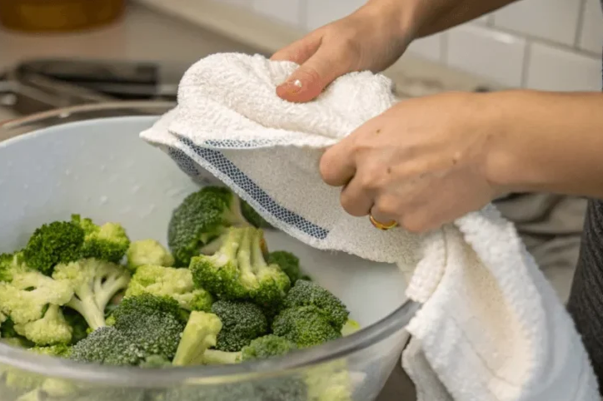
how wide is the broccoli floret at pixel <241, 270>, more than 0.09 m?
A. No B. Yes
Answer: A.
